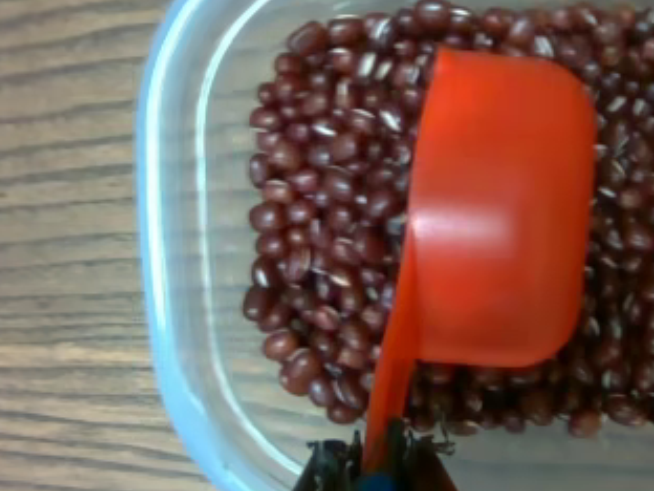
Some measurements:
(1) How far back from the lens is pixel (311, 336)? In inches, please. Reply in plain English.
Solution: Pixel (311, 336) sits 5.9 inches from the camera.
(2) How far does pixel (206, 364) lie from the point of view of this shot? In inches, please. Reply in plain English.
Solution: The range from the camera to pixel (206, 364) is 5.0 inches.
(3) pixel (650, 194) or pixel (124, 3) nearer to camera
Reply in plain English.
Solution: Of pixel (650, 194) and pixel (124, 3), the one in front from the camera's view is pixel (650, 194).
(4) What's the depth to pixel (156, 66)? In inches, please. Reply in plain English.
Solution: Pixel (156, 66) is at a depth of 4.6 inches.
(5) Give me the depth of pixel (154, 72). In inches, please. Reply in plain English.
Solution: The range from the camera to pixel (154, 72) is 4.6 inches.
